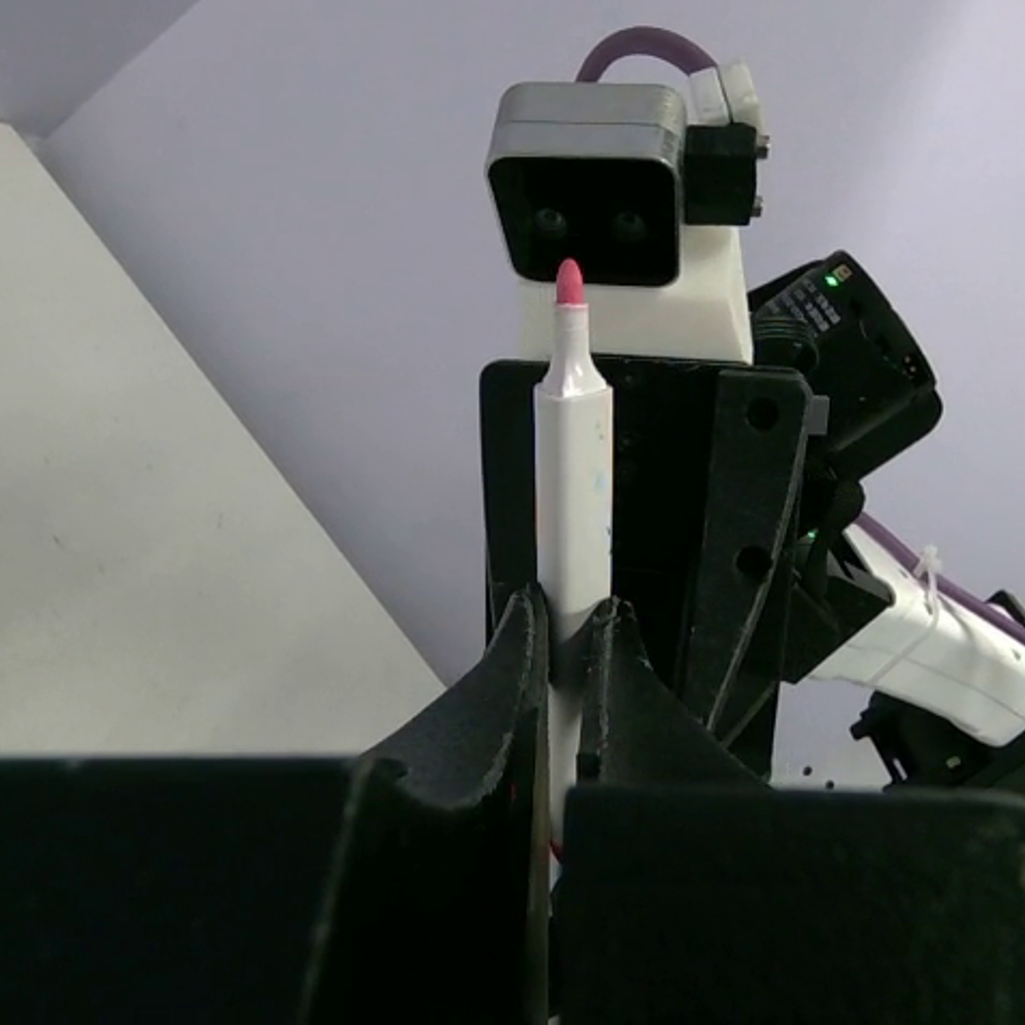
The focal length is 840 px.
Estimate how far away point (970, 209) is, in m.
0.73
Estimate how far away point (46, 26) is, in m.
0.62
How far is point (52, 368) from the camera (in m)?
0.57
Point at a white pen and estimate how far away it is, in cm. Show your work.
Location: (572, 400)
Edges: (538, 554), (609, 554)
Span in the image = 609 − 538 = 71 px
Actual span ≈ 1.2 cm
Depth = focal length × actual span / span in the image = 840 × 1.2 / 71 = 14.2 cm
